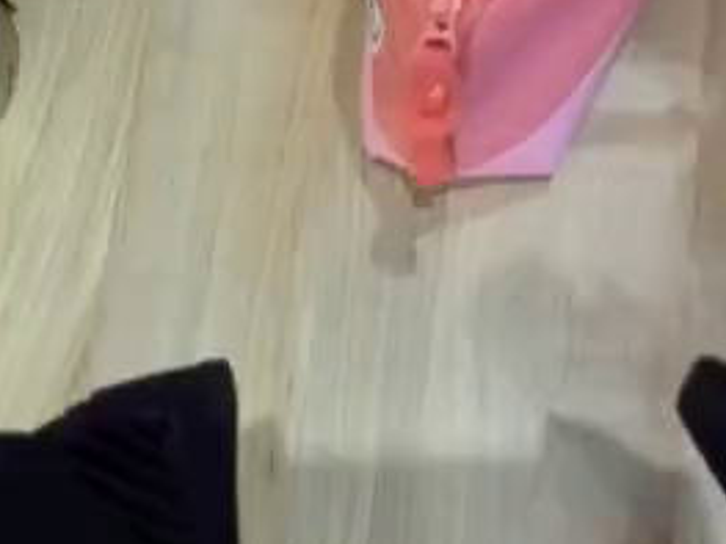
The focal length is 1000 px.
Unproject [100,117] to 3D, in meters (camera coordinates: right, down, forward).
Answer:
(-0.114, -0.067, 0.430)

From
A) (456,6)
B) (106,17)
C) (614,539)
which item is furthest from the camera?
(106,17)

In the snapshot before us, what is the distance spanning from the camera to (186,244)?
411mm

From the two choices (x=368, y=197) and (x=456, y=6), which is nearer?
(x=456, y=6)

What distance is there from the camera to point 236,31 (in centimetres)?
43.6

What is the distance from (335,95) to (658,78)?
0.13 meters

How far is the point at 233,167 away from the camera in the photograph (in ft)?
1.38

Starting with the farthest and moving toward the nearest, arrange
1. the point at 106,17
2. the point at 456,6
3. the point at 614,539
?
the point at 106,17 → the point at 614,539 → the point at 456,6

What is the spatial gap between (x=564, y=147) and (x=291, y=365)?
0.439 feet

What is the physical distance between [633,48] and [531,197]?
0.07 meters

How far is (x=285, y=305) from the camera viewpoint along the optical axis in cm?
40.1

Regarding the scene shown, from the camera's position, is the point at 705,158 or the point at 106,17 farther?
the point at 106,17

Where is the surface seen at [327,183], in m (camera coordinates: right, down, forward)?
(-0.015, -0.036, 0.414)

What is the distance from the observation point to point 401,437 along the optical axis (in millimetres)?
384

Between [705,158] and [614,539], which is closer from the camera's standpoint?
[614,539]

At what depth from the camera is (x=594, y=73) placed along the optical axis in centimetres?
39.8

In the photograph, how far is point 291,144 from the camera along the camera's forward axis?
42.0cm

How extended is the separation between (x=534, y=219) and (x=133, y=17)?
0.20 meters

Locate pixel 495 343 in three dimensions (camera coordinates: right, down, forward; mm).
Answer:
(49, 28, 391)

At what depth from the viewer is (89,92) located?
0.43 meters

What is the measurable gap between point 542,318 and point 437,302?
0.04m

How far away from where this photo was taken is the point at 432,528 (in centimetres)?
37.4

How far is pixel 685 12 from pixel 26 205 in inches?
11.04
